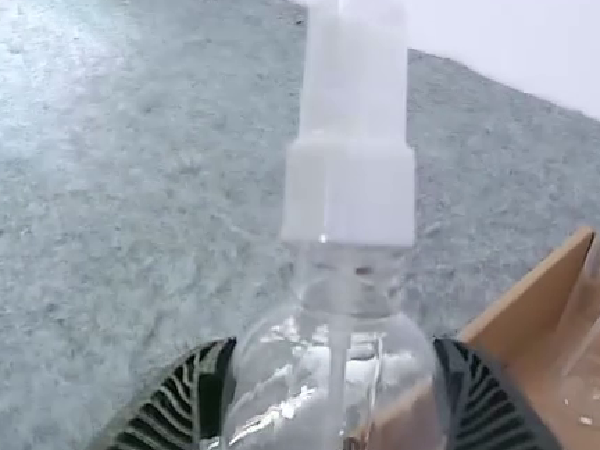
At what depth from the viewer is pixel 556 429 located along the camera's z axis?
26.7 centimetres

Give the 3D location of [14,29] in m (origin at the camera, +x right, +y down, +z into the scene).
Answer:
(-0.251, -0.173, 0.584)

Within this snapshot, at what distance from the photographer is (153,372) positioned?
0.294m

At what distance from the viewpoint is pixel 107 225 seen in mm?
374

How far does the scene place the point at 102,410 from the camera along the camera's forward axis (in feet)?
0.918

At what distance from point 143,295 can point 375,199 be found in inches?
9.86

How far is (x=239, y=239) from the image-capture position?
0.364 m

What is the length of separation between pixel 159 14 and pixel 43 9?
0.353ft

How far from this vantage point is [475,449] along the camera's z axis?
88 mm

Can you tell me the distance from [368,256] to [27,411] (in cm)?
23.2

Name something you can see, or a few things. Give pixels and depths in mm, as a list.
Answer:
- bottle (325, 435): 104 mm

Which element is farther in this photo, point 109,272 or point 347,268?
point 109,272

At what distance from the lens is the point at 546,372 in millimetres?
287

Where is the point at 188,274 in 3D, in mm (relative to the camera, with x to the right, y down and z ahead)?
(-59, 26, 342)

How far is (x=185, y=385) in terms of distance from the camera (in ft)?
0.352

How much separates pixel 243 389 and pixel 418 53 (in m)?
0.494

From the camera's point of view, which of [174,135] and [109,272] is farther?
[174,135]

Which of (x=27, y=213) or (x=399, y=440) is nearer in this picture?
(x=399, y=440)
